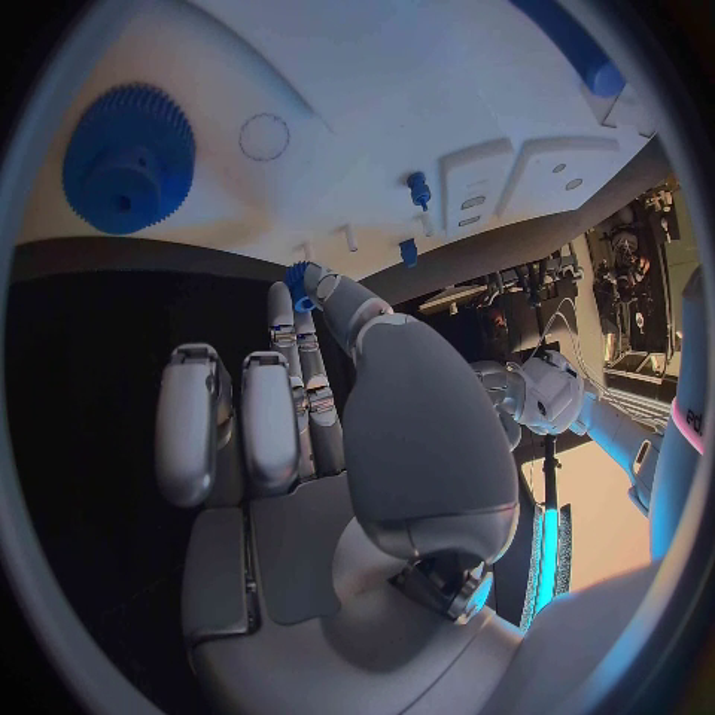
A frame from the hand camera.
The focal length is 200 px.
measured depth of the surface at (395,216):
17cm.
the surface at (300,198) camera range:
12cm.
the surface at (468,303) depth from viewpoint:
177cm.
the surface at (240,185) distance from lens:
9cm.
